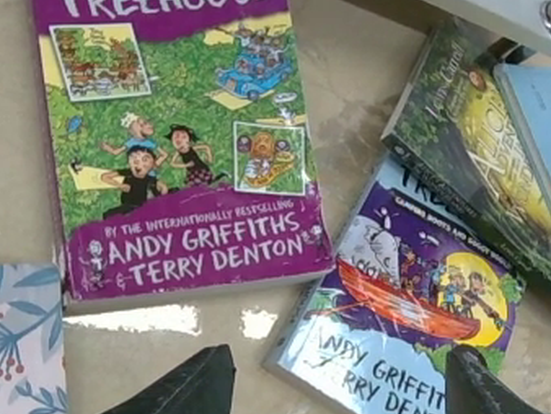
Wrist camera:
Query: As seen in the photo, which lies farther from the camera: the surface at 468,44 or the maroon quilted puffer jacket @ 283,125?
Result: not in this picture
Query: Under 10 cm from the camera, the purple Treehouse book @ 167,98?
Result: no
Query: I'd like the distance from the camera to the surface at 108,331. Report lengths in cm. Leave out the unit.
Result: 31.2
